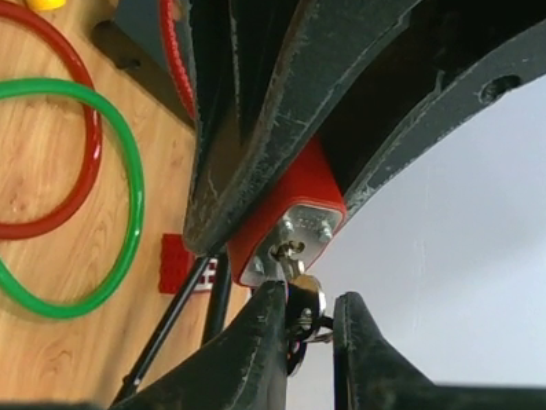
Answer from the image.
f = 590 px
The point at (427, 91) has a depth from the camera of 4.8 in.
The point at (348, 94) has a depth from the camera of 5.7 in.
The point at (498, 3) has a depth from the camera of 4.4 in.
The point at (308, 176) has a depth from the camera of 5.4 in.
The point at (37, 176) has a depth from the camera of 18.8 in.
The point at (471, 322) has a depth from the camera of 29.3 in.
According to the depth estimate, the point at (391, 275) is 31.6 in from the camera.
